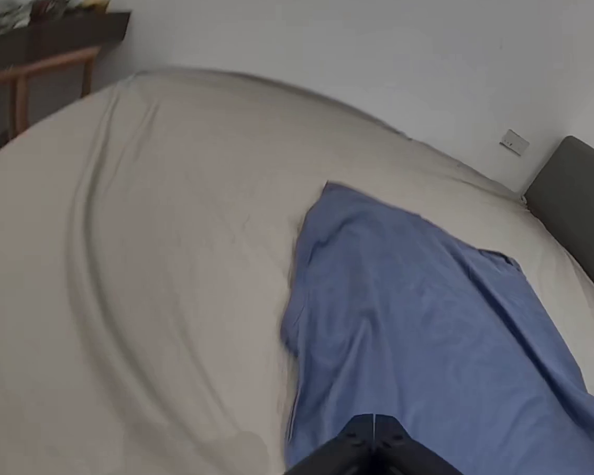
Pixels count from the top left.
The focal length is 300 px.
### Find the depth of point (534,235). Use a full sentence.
The estimated depth of point (534,235) from the camera is 912 mm.

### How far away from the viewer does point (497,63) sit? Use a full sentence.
Point (497,63) has a depth from the camera of 1043 mm.

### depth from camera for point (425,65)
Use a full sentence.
From the look of it, point (425,65) is 1124 mm from the camera.

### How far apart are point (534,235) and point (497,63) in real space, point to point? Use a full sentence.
The 3D distance between point (534,235) and point (497,63) comes to 846 mm.

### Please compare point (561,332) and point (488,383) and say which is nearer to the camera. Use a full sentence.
Looking at point (561,332) and point (488,383), the camera sits closer to point (488,383).

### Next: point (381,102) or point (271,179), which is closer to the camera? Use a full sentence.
Of point (381,102) and point (271,179), the one in front from the camera's view is point (271,179).

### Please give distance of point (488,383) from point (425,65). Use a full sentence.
A string stretched from point (488,383) to point (425,65) would measure 1313 mm.

